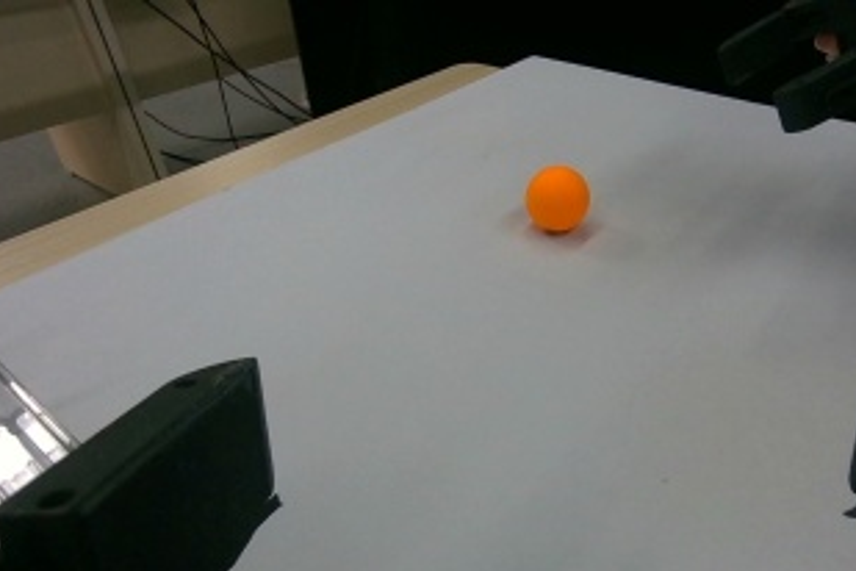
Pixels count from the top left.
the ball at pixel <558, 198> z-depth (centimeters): 36.6
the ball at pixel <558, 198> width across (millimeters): 39
